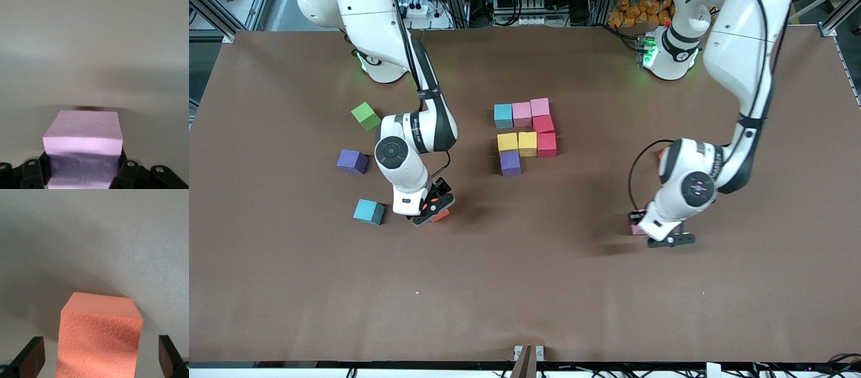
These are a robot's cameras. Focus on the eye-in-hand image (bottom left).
measured depth of the orange block at pixel x=98, y=339	14.0 centimetres.
lateral move to align with the orange block at pixel x=98, y=339	Left by 0.1 centimetres.
